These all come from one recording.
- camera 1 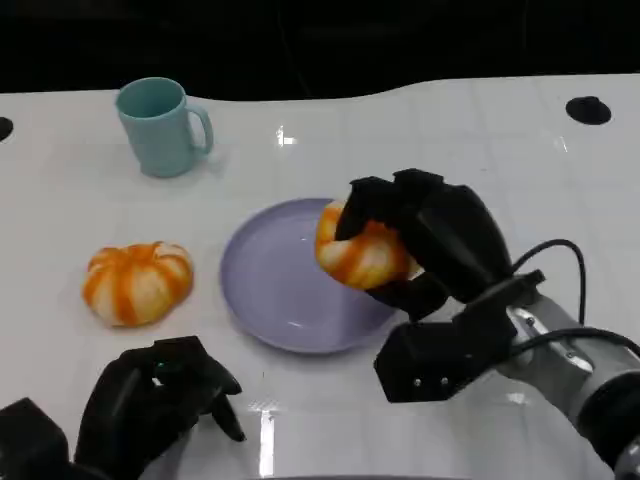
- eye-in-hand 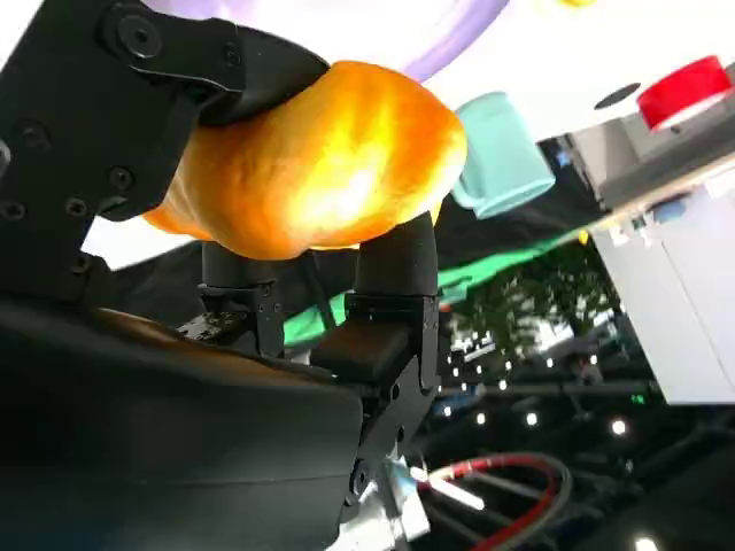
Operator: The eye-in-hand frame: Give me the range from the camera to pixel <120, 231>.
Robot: Somewhere near 36 centimetres.
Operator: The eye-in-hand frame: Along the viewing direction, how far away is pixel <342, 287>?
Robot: Somewhere near 87 centimetres.
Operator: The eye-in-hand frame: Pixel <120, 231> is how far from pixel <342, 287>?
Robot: 54 centimetres or so.
